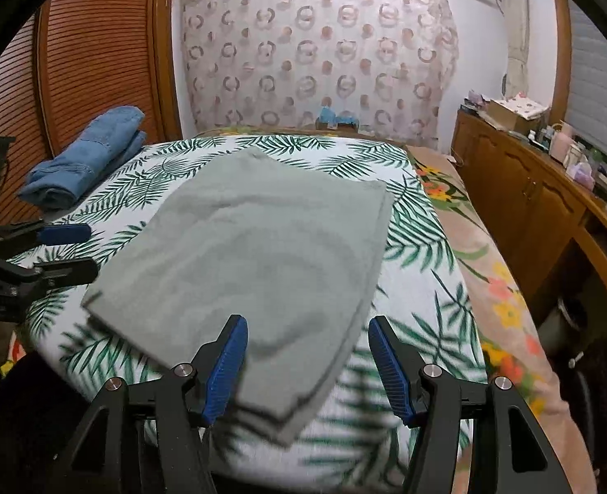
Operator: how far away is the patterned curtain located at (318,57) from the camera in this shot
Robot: 171.6 centimeters
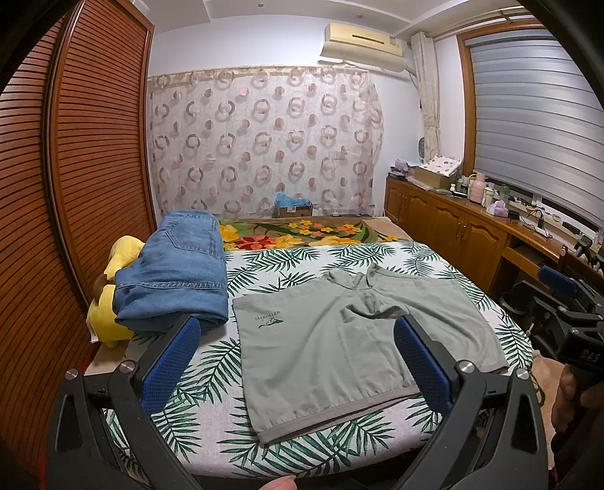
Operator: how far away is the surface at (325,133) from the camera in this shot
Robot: 208.6 centimeters
